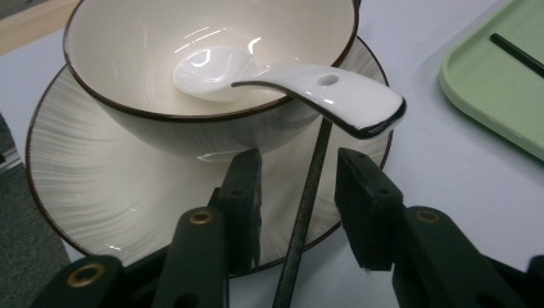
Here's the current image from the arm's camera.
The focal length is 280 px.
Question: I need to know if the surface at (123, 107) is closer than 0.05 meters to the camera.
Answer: no

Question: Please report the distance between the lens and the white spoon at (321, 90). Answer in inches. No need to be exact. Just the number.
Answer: 3

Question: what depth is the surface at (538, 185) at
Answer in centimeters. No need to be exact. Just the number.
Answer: 15

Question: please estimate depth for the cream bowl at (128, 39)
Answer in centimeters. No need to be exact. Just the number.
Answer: 13

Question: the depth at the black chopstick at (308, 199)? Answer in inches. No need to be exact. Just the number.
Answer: 4

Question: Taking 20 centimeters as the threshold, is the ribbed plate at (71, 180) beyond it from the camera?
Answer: no

